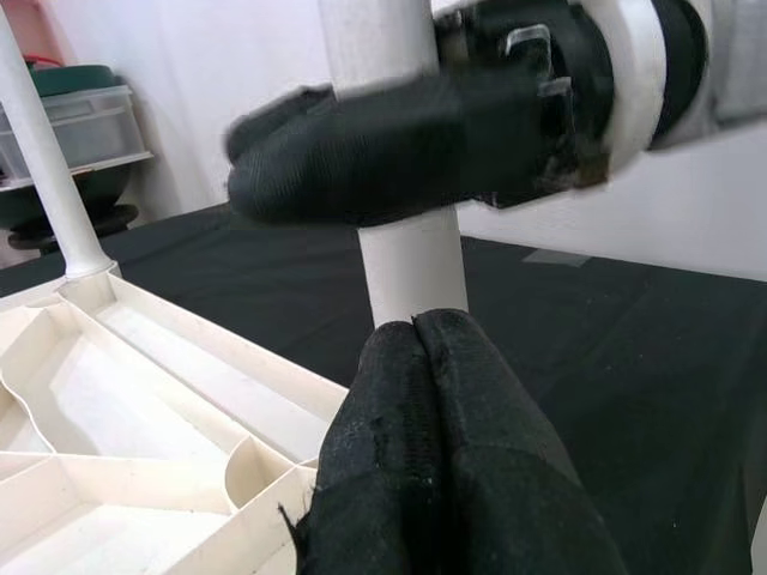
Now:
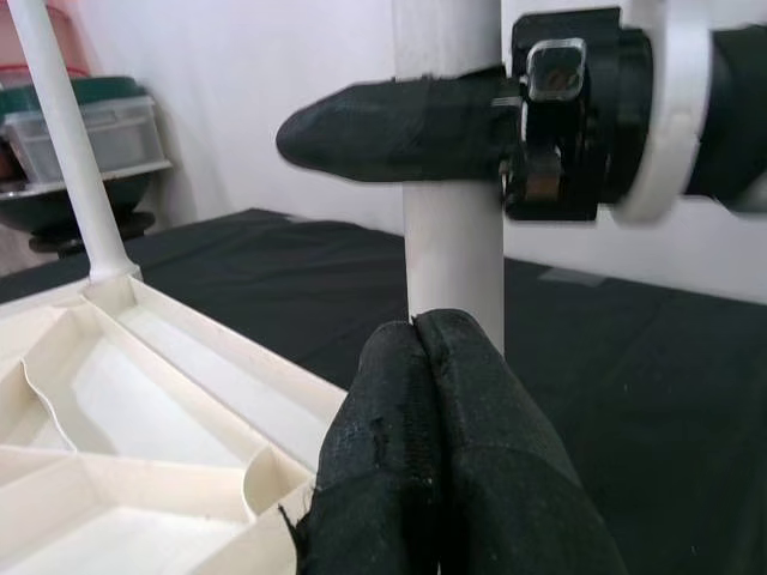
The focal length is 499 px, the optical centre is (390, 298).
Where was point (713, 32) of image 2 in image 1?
moved
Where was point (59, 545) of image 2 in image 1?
[39, 547]
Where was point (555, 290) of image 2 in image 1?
[539, 271]
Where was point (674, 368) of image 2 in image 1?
[656, 345]
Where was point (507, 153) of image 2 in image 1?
moved
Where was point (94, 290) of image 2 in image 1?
[70, 288]
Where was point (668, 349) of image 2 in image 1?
[650, 326]
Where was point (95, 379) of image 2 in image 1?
[75, 377]
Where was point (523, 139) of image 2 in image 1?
moved
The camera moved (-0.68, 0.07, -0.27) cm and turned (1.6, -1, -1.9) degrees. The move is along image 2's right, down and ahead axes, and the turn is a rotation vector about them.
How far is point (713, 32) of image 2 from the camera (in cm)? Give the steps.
In image 1: it moved, so can't triangulate
Estimated depth ≈ 12.4 cm
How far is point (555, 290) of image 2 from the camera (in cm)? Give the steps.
In image 1: (539, 271)
Lens distortion: small
Corrected for the turn = (539, 271) rotated by (-1.6, 1, 1.9) degrees = (549, 290)
Shift in x = 549 − 555 = -6 px, too small to triangulate
Estimated depth ≈ 48.0 cm
